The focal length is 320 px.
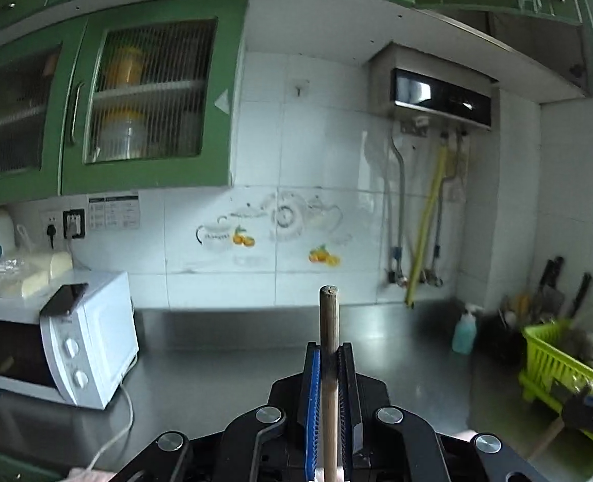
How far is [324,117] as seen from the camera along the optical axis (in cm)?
89.8

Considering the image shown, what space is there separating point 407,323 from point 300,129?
726mm

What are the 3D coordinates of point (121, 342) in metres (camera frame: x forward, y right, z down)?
(0.708, -0.463, 0.247)

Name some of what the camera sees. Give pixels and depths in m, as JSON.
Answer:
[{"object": "upright chopstick", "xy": [330, 403], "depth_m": 0.116}]

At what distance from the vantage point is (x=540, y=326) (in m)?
0.646

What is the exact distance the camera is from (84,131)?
0.506 meters

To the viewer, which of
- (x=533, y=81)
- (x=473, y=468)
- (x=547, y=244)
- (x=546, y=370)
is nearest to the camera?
(x=473, y=468)

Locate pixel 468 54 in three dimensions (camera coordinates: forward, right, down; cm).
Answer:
(64.4, 43.1, -50.9)

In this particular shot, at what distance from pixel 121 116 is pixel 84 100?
0.126 metres

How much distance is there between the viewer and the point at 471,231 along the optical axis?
980 millimetres

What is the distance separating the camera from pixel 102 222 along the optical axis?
0.832 m

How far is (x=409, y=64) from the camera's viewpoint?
710 mm

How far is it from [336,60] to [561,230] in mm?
915

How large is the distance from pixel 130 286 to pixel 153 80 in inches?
23.61

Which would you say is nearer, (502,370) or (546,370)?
(546,370)

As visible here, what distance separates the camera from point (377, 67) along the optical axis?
81.7 centimetres

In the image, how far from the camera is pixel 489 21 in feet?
2.420

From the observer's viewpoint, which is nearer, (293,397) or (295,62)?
(293,397)
